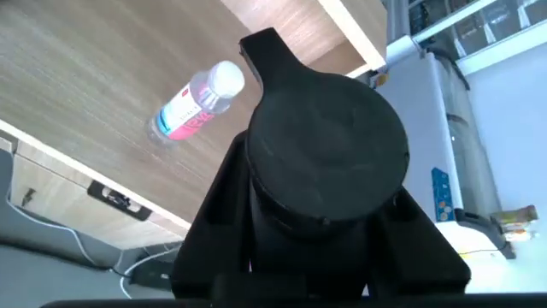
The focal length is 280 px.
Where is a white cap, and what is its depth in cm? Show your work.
Position in the image: (226, 80)
Endpoints: (213, 66), (239, 92)
Size in the image = √((239 - 213)² + (92 - 66)²) = 37 px
Real size ≈ 3.9 cm
Distance from the camera = focal length · real size / size in the image = 280 · 3.9 / 37 = 29.5 cm
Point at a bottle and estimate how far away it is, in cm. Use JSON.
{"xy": [202, 101], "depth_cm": 32.5}
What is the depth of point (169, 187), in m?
0.42
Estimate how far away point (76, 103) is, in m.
0.36
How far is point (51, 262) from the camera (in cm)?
86.6
